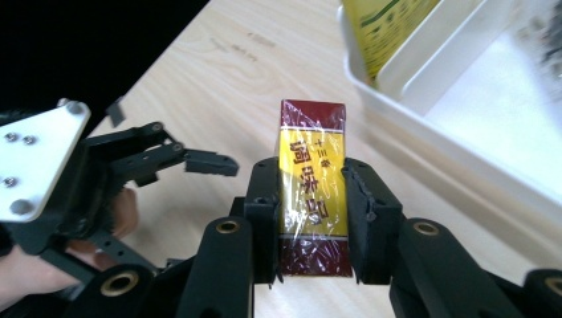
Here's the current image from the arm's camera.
Please tell me the depth of the spot at <404, 111> as seen from the camera. A rough figure will do.
That's 0.19 meters.
The spot at <403, 74>: less than 0.35 meters from camera? Reply YES or NO.
YES
Could you estimate how far the spot at <190, 139> is from the camera? A rough figure will do.
0.34 meters or so.
The spot at <47, 174> — depth? A rough figure will do.
The camera is 0.14 meters from the spot at <47, 174>.
Depth estimate for the spot at <174, 240>, please. A rough figure will do.
Its depth is about 0.29 meters.
is the spot at <261, 215> closer than 0.06 meters to the camera
Reply YES or NO.
NO
